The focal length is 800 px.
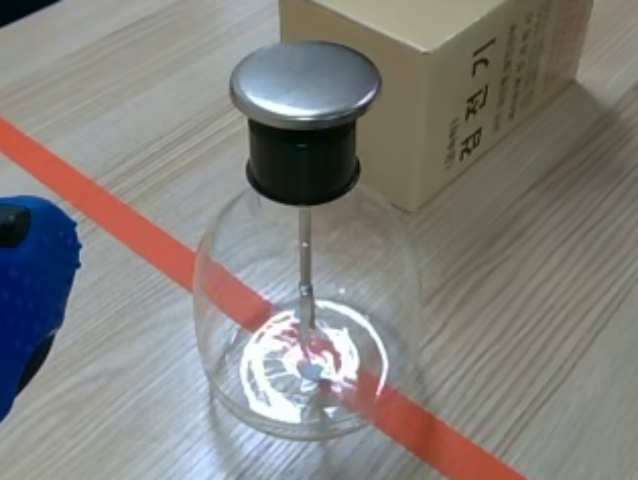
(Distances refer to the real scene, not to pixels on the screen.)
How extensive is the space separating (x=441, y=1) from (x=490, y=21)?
0.086 feet

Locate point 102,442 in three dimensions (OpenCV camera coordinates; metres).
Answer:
(-0.091, 0.085, 0.341)

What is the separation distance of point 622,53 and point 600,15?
0.052 meters

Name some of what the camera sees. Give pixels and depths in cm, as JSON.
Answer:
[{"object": "flask", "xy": [303, 308], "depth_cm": 29.7}]

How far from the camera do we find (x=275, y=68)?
0.263m

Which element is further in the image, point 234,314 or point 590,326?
point 590,326

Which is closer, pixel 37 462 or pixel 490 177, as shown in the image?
pixel 37 462

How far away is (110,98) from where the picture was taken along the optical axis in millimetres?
515

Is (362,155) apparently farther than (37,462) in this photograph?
Yes

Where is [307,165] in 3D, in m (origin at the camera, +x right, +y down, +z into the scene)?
(-0.004, -0.025, 0.262)

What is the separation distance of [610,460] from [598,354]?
0.053 m

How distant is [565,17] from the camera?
451 mm

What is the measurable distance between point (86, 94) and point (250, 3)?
15.3cm

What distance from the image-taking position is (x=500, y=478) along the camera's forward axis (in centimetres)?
32.5

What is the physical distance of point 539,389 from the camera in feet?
1.161

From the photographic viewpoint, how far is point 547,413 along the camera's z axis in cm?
34.5

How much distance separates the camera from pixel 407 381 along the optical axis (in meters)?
0.356

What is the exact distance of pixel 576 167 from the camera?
1.493ft
